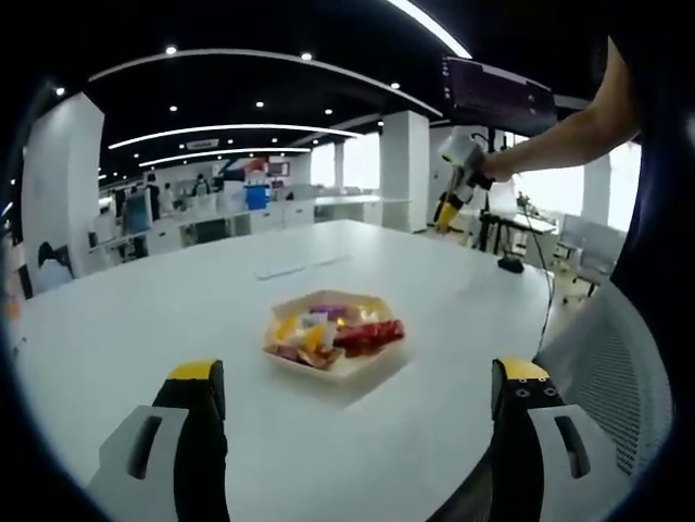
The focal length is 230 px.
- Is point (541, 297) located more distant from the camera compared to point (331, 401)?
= yep
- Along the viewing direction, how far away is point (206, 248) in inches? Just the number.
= 33.9
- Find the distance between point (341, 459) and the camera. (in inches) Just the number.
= 6.3
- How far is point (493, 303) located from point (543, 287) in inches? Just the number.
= 9.6
